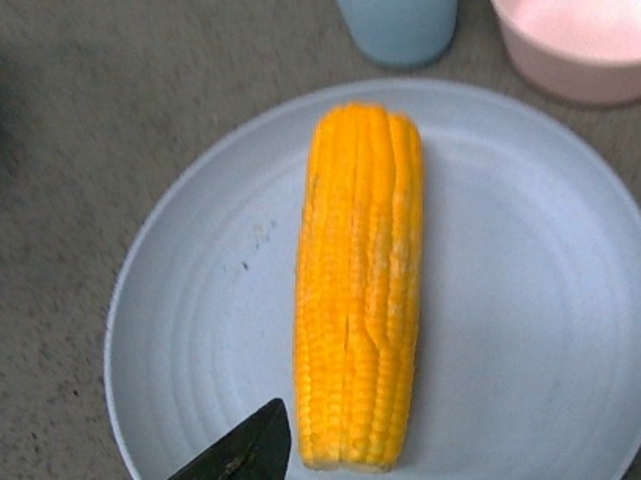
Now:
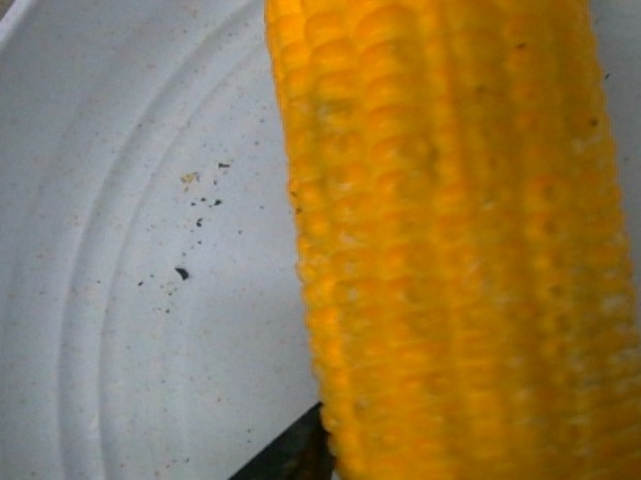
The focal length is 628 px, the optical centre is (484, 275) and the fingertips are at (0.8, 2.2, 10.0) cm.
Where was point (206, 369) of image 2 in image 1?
[246, 305]
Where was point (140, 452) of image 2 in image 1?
[207, 341]
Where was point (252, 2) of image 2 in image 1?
[299, 161]
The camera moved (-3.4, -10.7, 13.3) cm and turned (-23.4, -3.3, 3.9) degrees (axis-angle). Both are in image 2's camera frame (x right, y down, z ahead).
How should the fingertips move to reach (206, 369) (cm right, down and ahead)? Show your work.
Same point in image 1: (246, 305)
Lens distortion: small
Without the rotation = (246, 305) rotated by (23.4, 3.3, -3.9) degrees = (267, 57)
Disparity in y = 57 - 369 = -312 px
Pixels from centre = 57 - 275 = -218 px
Depth = (focal length * move down - pixels from centre * move ahead) / disparity = (628 * (-10.7) - (-218) * 13.3) / (-312) = (-6719.6 - (-2899.4)) / (-312) = -3820.2 / (-312) = 12.2 cm
Right of the camera = (x - centre x) * depth / focal length = (206 - 484) * 12.2 / 628 = -5.4 cm
Down from the camera = (y - centre y) * depth / focal length = (369 - 275) * 12.2 / 628 = 1.8 cm
Offset = (right, down, depth) - fingertips = (-5.4, 1.8, 12.2) - (0.8, 2.2, 10.0) = (-6.2, -0.4, 2.2) cm
Would closing now pinch that exact spot? no
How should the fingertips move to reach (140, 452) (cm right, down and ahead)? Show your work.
Same point in image 1: (207, 341)
Lens distortion: small
Without the rotation = (207, 341) rotated by (23.4, 3.3, -3.9) degrees = (237, 98)
Disparity in y = 98 - 452 = -354 px
Pixels from centre = 98 - 275 = -177 px
Depth = (focal length * move down - pixels from centre * move ahead) / disparity = (628 * (-10.7) - (-177) * 13.3) / (-354) = (-6719.6 - (-2354.1)) / (-354) = -4365.5 / (-354) = 12.3 cm
Right of the camera = (x - centre x) * depth / focal length = (140 - 484) * 12.3 / 628 = -6.7 cm
Down from the camera = (y - centre y) * depth / focal length = (452 - 275) * 12.3 / 628 = 3.5 cm
Offset = (right, down, depth) - fingertips = (-6.7, 3.5, 12.3) - (0.8, 2.2, 10.0) = (-7.5, 1.3, 2.3) cm
Would closing now pinch that exact spot? no
